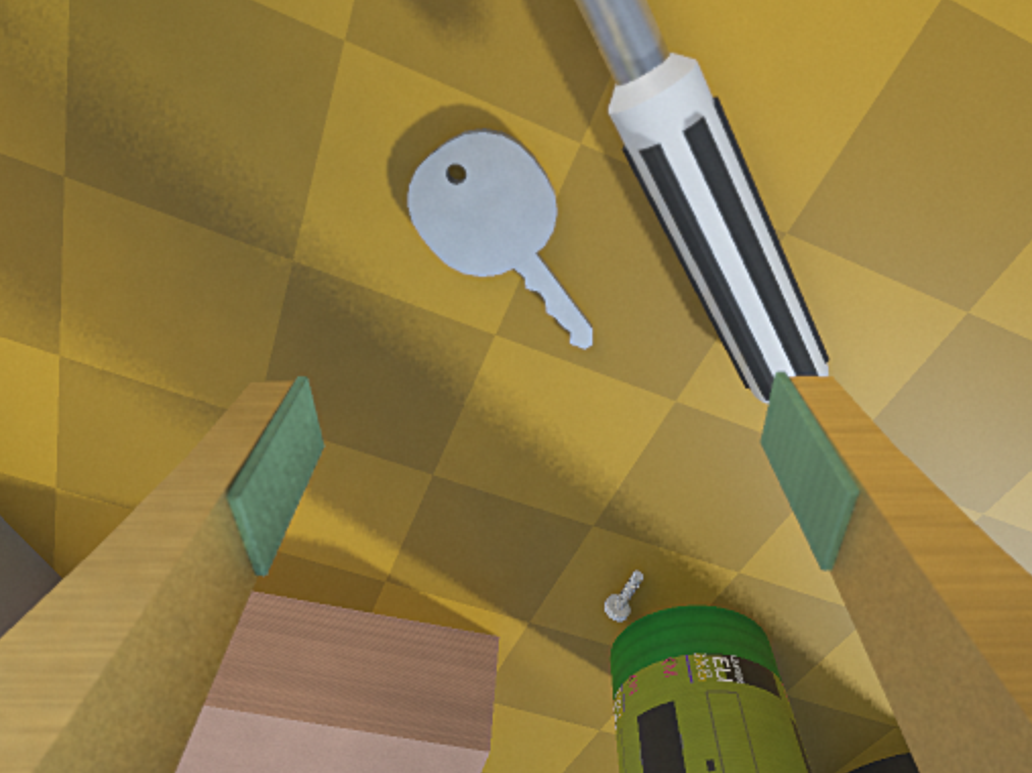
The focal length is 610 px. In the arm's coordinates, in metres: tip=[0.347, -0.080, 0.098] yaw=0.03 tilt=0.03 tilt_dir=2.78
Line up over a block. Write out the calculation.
Block: pixel (345, 719)
Where the gripper would land: (544, 296)
Gap right in the picture: about -0.052 m
Gap up in the picture: about -0.109 m
Picture right, in the arm's axes = (cos(yaw), sin(yaw)) = (cos(0.03), sin(0.03)) = (1.000, 0.030)
Picture up, in the arm's axes = (-sin(yaw), cos(yaw)) = (-0.030, 1.000)
Move = gap right * picture right + gap up * picture up = -0.052 * (1.000, 0.030) + (-0.109) * (-0.030, 1.000) = (-0.049, -0.111) m
Target = tip + move = (0.347, -0.080) + (-0.049, -0.111) = (0.298, -0.191) m
Length of the move = sqrt((-0.049)^2 + (-0.111)^2) = 0.121 m
Lined up to begin with (within 0.02 m)? 0.121 >= 0.02, so no
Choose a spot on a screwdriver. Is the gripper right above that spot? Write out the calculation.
Screwdriver: pixel (654, 94)
Where the gripper would land: (544, 296)
Gap right in the picture: about 0.018 m
Gap up in the picture: about 0.041 m
Picture right, in the arm's axes = (cos(yaw), sin(yaw)) = (cos(0.03), sin(0.03)) = (1.000, 0.030)
Picture up, in the arm's axes = (-sin(yaw), cos(yaw)) = (-0.030, 1.000)
Move = gap right * picture right + gap up * picture up = 0.018 * (1.000, 0.030) + 0.041 * (-0.030, 1.000) = (0.017, 0.042) m
Target = tip + move = (0.347, -0.080) + (0.017, 0.042) = (0.364, -0.038) m
Length of the move = sqrt(0.017^2 + 0.042^2) = 0.045 m
Lined up (within 0.02 m)? 0.045 >= 0.02, so no
